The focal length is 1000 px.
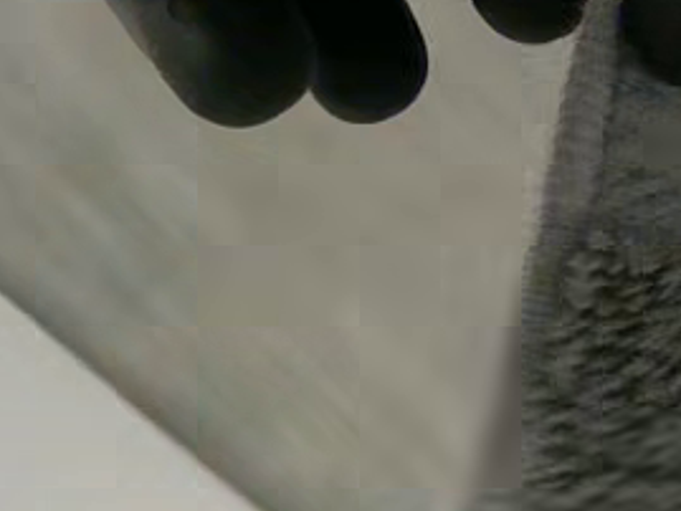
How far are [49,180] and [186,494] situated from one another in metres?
0.233

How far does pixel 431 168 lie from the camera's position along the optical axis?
701 mm

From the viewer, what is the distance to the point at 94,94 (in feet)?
2.342

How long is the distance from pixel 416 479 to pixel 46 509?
0.263 meters

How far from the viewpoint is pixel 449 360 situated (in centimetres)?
73.1

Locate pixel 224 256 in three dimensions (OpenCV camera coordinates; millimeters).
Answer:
(-79, -1, 731)

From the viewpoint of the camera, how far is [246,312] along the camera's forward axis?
0.738 meters

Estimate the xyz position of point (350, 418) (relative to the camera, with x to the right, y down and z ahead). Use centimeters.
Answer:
(1.0, 11.7, 74.9)

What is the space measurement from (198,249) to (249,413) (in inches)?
4.92

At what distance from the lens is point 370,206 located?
712mm

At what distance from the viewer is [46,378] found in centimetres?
70.4

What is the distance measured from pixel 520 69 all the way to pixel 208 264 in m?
0.258

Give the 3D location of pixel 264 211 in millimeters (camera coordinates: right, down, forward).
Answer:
(-51, -32, 720)

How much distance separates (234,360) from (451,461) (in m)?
0.174

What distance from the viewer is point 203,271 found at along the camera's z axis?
73.5 cm

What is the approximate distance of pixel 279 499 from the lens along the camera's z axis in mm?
767

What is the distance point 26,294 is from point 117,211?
0.087 meters

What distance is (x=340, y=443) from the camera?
2.473 ft
